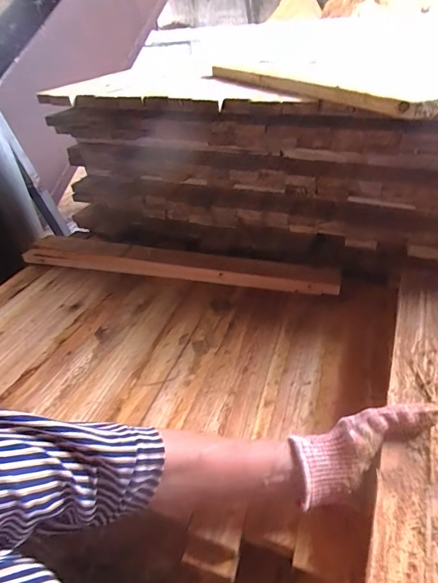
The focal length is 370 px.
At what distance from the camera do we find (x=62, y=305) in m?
0.679

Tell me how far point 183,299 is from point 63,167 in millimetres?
1533

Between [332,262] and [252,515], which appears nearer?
[252,515]

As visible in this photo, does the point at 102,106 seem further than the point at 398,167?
Yes

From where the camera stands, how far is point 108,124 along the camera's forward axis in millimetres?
735

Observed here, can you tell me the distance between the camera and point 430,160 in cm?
56.7

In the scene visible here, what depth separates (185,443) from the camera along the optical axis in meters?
0.351

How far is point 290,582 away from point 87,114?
32.04 inches

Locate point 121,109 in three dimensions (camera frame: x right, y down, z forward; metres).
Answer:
(-0.191, -0.359, 0.722)

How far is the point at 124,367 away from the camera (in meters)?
0.540

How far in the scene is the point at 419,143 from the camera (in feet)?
1.738

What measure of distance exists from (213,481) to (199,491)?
0.015 metres

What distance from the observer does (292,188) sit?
640 mm

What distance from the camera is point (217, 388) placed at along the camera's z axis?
0.501 metres

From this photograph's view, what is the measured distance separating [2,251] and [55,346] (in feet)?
2.519

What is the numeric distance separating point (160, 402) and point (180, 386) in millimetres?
34

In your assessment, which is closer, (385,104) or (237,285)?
(385,104)

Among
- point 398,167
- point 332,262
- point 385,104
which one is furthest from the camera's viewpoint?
point 332,262

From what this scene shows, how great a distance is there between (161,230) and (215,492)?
58.1cm

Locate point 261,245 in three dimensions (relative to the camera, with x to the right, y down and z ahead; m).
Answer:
(0.087, -0.095, 0.755)

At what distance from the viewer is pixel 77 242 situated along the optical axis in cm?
78.1

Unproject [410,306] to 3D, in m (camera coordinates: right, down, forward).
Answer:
(0.262, 0.021, 0.501)

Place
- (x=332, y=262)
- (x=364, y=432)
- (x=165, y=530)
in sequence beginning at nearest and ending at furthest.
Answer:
(x=364, y=432), (x=165, y=530), (x=332, y=262)
